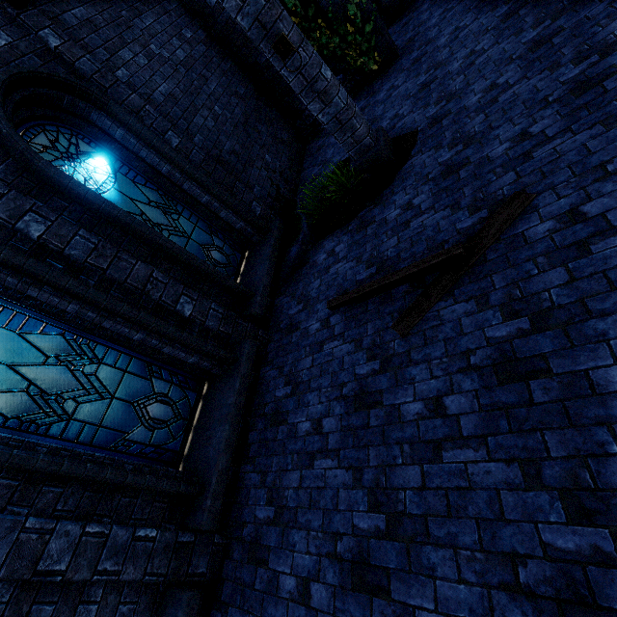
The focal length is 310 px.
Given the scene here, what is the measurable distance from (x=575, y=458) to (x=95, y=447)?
4.59 meters

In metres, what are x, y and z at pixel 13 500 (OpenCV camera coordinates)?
(-2.65, 1.72, 2.77)

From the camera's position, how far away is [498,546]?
209cm

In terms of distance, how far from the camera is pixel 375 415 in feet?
10.7

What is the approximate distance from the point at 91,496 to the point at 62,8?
23.8 ft

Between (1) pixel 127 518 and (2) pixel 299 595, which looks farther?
(1) pixel 127 518

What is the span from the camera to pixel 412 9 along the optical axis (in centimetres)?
890

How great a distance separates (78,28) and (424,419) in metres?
7.78

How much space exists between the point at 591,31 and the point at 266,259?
209 inches

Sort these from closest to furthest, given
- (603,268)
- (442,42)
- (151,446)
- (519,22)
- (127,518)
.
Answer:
(603,268) → (127,518) → (151,446) → (519,22) → (442,42)

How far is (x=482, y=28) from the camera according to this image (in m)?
5.56

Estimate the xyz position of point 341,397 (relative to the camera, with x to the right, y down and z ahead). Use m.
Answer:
(0.40, 1.07, 3.71)

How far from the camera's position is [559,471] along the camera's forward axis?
2.05 meters

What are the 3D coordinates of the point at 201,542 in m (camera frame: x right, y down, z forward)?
(-1.27, 2.77, 3.66)

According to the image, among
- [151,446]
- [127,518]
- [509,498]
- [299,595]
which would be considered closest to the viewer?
[509,498]

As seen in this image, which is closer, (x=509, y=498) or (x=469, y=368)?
(x=509, y=498)

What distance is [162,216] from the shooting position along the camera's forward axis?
17.8 feet

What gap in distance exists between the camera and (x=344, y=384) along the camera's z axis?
3.78m

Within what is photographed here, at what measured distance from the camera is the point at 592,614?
169 cm

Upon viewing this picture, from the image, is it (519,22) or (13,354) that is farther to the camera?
(519,22)

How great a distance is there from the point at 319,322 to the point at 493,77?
451 centimetres

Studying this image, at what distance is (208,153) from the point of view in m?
6.29

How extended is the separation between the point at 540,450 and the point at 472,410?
0.52 m
